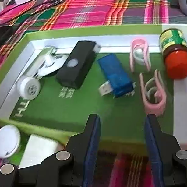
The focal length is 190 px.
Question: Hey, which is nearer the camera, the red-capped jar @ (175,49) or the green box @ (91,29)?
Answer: the red-capped jar

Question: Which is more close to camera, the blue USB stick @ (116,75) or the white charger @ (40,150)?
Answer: the white charger

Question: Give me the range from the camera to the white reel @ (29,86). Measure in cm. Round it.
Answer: approx. 20 centimetres

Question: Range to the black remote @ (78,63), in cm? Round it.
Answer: approx. 21 centimetres

